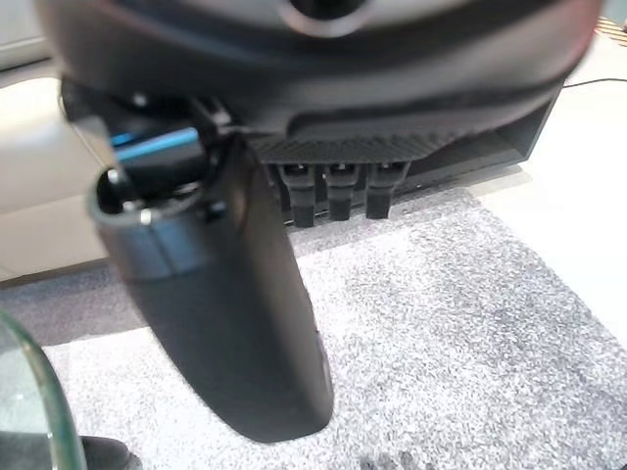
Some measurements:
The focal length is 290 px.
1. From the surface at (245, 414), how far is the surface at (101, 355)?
~22.3 in
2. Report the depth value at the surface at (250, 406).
~3.2 in
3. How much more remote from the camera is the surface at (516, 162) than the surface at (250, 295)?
~22.1 in
